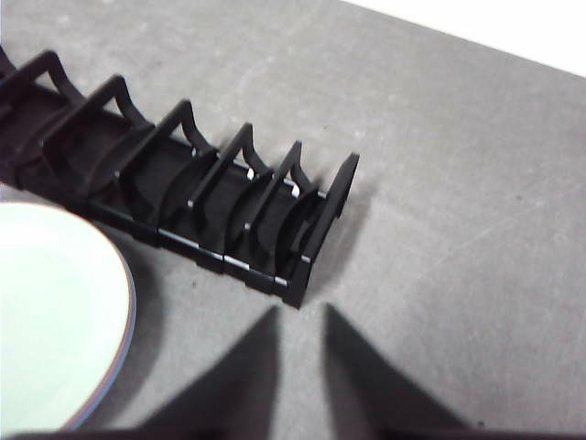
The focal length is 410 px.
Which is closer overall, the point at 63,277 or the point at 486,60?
the point at 63,277

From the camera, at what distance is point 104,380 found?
0.892 feet

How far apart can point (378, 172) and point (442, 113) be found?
0.472 ft

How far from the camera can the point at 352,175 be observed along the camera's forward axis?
349 millimetres

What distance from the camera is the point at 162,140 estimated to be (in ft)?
1.15

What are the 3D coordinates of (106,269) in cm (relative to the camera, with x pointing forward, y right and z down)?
(32.3, -15.1, 4.0)

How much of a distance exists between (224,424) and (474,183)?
444 millimetres

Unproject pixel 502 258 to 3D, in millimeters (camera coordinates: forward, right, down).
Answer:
(401, 195, 38)

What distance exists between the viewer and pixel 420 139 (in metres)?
0.49

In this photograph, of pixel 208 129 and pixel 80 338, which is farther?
pixel 208 129

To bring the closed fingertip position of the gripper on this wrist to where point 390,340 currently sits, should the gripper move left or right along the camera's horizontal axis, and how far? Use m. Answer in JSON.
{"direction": "right", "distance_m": 0.073}

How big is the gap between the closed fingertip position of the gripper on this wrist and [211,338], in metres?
0.22

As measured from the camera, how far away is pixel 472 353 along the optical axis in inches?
13.42

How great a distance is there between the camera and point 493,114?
20.92 inches

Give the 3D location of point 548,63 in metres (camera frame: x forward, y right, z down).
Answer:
(0.617, 0.369, -0.231)

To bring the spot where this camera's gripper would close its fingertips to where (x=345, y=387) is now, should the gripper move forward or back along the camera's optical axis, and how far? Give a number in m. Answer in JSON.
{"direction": "back", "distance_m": 0.040}

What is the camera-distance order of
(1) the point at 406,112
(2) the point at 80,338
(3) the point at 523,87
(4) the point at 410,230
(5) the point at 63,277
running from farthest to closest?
(3) the point at 523,87
(1) the point at 406,112
(4) the point at 410,230
(5) the point at 63,277
(2) the point at 80,338

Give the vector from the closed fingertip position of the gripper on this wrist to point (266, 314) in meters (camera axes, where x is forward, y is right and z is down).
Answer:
(0.218, -0.029, 0.050)

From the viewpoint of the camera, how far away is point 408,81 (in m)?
0.55

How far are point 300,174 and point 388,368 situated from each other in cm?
30.7

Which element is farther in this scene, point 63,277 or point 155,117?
point 155,117

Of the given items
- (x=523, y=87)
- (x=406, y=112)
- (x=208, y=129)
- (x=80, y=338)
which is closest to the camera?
(x=80, y=338)

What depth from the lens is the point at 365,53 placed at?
581 millimetres

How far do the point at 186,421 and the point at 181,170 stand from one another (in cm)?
33.1

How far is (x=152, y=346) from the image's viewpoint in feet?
1.04

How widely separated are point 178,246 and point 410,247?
21.4 centimetres

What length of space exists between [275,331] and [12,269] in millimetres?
320
